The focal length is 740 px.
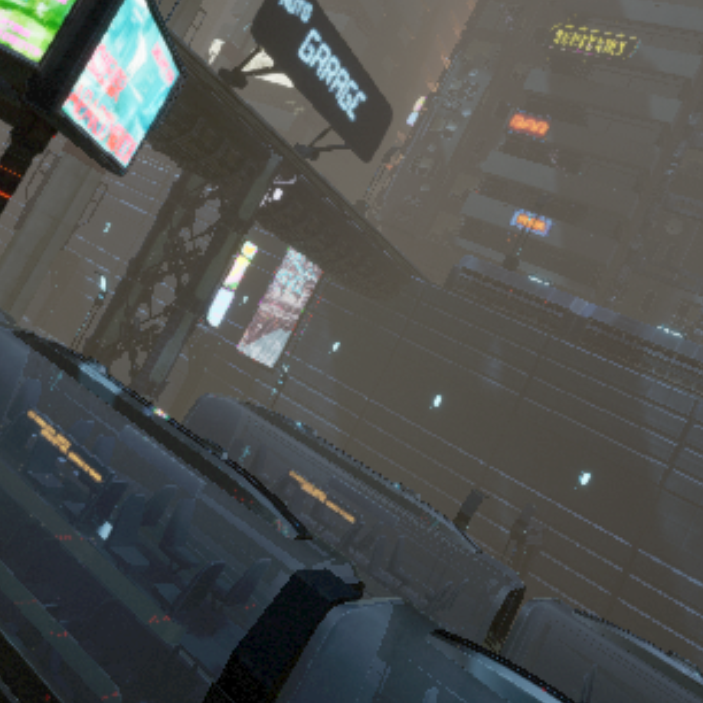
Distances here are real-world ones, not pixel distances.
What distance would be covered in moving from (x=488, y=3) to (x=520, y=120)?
11.0 metres

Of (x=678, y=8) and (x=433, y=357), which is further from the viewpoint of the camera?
(x=678, y=8)

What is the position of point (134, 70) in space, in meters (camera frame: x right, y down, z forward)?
(-2.20, -2.85, 6.92)

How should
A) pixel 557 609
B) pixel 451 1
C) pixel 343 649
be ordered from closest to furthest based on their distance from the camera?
1. pixel 343 649
2. pixel 557 609
3. pixel 451 1

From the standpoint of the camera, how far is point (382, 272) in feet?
110

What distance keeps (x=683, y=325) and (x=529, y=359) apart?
51.1ft

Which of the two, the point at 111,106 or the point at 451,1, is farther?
the point at 451,1

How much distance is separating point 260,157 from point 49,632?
52.2 ft

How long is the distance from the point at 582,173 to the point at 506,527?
2215 cm

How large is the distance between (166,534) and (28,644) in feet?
7.35

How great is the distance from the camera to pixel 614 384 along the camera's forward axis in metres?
30.9

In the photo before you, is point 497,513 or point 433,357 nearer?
point 497,513

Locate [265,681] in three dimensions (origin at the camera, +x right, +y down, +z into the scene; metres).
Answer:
(-0.60, 2.12, 5.28)

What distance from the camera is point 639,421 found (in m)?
30.3

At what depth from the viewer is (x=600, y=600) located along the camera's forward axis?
97.5 feet

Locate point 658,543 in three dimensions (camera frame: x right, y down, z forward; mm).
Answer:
(11112, 6680, 29493)

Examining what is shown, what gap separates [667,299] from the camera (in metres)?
42.7

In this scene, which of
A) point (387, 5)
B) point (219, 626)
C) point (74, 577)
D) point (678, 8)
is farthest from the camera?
point (387, 5)

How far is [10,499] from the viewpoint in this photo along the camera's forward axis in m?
13.6

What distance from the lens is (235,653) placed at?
541 centimetres

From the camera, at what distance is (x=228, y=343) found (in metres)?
38.3

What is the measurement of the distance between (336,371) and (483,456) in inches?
309

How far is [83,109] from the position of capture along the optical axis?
6.32 metres
